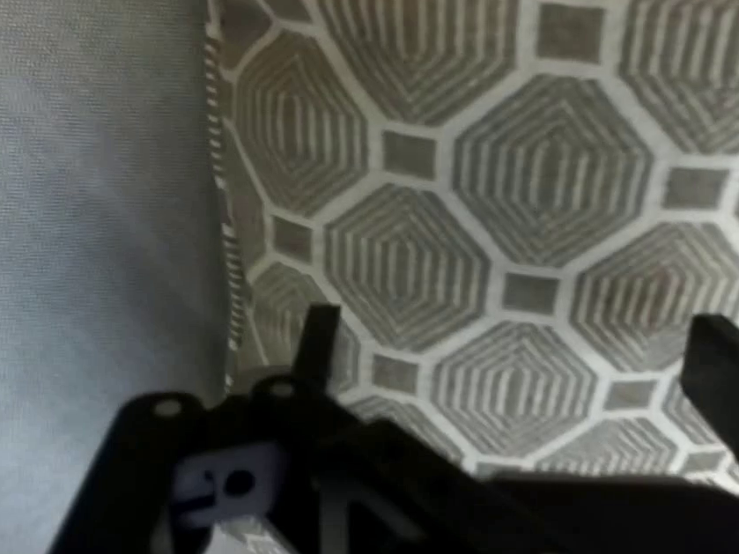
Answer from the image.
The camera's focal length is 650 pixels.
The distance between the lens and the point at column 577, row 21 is 14.5 cm.
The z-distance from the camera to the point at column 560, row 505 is 9.0 cm.
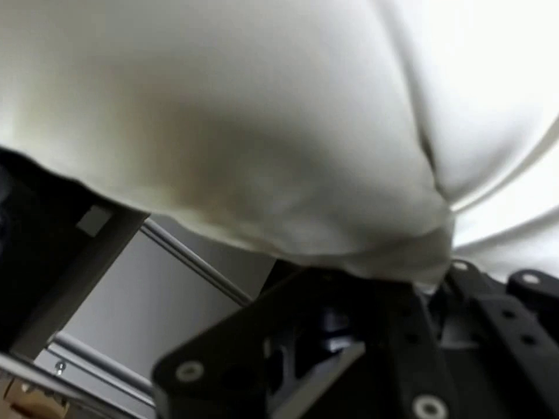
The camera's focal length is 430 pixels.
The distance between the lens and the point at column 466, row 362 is 8.8 cm.
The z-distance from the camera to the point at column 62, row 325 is 103.5 cm.
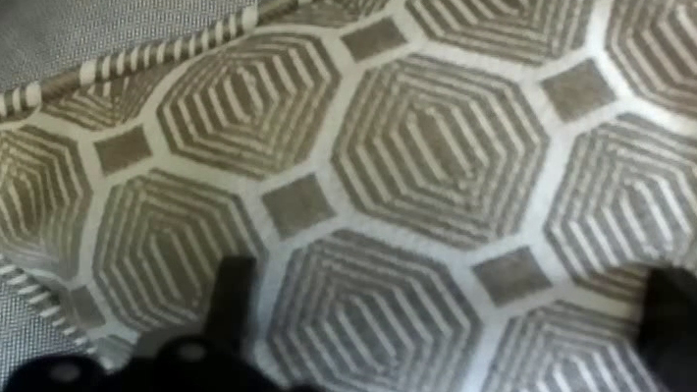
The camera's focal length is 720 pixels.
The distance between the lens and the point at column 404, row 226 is 16.4 cm.
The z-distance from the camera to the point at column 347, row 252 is 16.4 cm.
